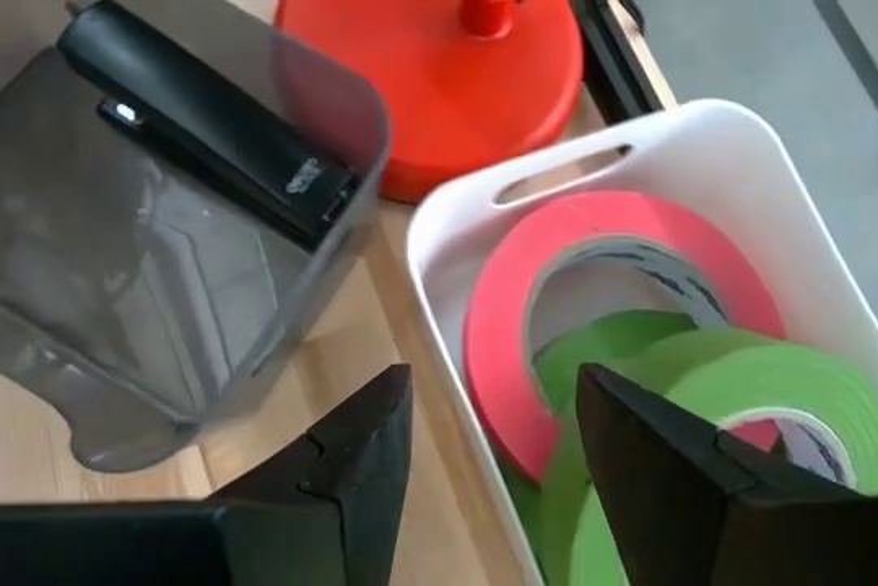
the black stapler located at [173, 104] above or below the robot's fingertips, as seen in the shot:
above
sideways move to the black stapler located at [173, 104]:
left by 11.4 centimetres
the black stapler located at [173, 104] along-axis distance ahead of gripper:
10.9 centimetres
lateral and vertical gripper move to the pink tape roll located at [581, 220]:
right by 3.8 centimetres, up by 1.2 centimetres
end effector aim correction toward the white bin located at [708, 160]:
right by 9.1 centimetres, up by 3.2 centimetres
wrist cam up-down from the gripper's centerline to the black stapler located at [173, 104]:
up by 5.3 centimetres
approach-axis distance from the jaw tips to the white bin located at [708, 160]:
11.8 centimetres
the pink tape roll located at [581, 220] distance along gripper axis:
10.0 centimetres
